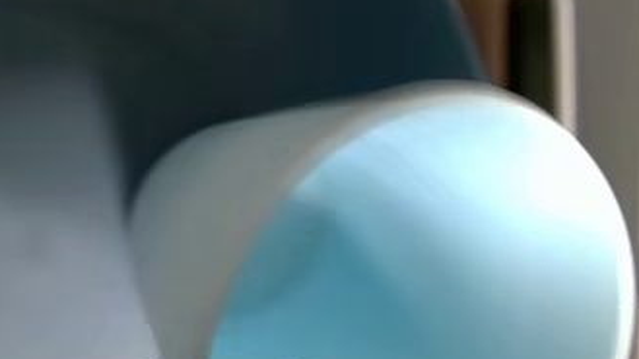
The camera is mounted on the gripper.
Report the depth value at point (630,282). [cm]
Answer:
11.3 cm
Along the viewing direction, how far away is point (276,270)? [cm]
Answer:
15.9 cm
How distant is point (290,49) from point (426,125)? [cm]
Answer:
5.9 cm
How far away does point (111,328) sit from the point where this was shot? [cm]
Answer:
16.0 cm
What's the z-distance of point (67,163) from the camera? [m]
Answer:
0.152 m
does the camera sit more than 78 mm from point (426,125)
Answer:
yep
